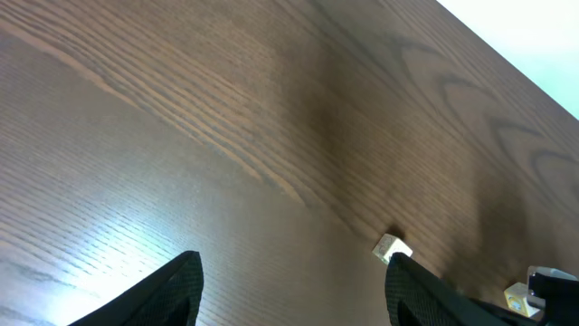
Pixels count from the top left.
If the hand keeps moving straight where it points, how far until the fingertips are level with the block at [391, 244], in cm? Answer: 21.1
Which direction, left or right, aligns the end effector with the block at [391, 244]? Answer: right
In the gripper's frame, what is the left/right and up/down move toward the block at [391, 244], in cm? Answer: 12.3 to the right, 17.8 down
